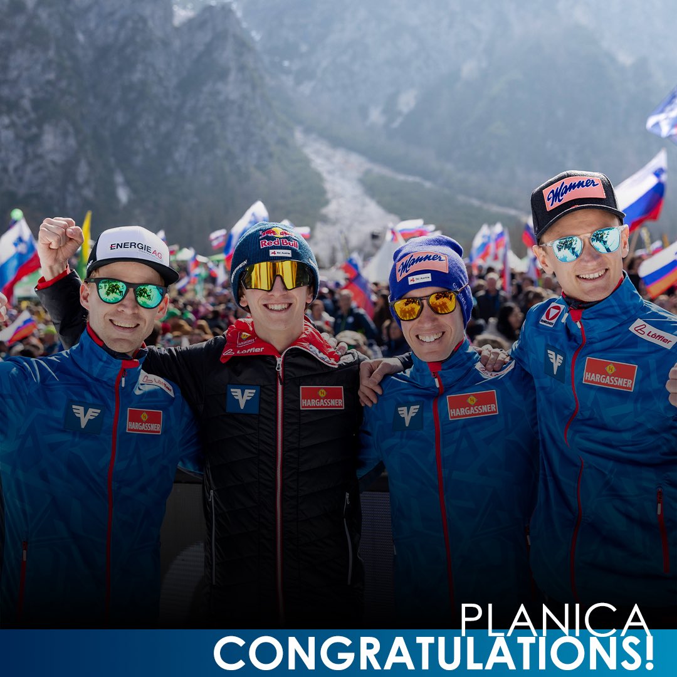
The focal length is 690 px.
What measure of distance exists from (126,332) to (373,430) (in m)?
1.08

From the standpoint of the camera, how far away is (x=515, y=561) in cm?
270

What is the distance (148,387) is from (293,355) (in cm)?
60

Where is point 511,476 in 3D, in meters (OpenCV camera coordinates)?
(0.68, 0.54, 2.72)

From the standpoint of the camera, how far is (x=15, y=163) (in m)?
77.1

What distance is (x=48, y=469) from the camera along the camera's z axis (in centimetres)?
263

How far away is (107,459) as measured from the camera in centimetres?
268

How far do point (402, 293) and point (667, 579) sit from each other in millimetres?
1442

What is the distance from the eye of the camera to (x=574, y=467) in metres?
2.55

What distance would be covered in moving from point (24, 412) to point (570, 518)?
2114 millimetres

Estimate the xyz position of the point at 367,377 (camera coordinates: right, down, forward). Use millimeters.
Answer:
(120, 162, 2844)

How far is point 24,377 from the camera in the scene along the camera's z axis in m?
2.68

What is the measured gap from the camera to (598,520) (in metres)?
2.52

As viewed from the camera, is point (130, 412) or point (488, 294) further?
point (488, 294)

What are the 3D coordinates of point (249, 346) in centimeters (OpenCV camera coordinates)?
(-37, 3, 288)

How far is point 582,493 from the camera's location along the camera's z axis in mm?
2529

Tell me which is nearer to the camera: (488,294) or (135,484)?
(135,484)

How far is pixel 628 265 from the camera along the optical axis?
10.5 metres

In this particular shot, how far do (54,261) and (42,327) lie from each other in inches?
486

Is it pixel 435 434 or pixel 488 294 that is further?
pixel 488 294

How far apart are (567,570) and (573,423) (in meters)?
0.55
